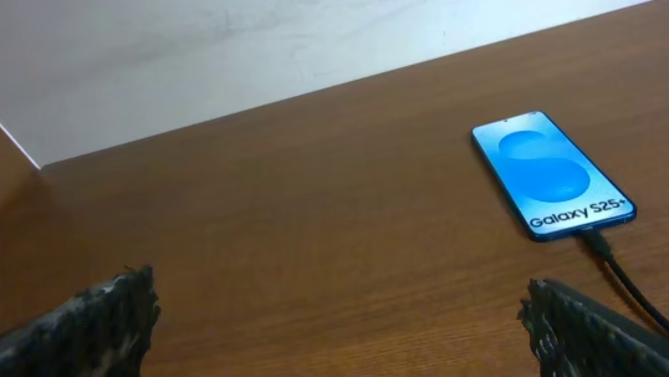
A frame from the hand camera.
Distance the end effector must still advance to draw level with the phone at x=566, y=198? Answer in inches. 7.7in
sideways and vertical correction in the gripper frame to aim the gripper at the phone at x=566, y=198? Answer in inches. right by 6.7in / down by 3.8in
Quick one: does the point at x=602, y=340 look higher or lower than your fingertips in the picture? lower
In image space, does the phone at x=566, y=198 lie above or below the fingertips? above
